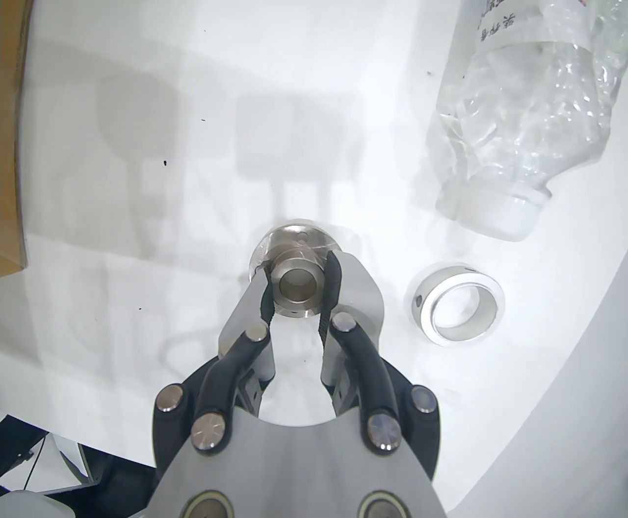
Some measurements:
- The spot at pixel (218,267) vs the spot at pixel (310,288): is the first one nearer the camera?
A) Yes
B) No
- B
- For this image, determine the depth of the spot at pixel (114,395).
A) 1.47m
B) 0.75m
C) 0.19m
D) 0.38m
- C
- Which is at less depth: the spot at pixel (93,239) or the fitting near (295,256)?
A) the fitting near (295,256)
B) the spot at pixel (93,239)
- A
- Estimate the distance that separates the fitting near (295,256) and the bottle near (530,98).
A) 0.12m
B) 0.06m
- A
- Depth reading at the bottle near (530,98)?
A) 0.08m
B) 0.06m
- A
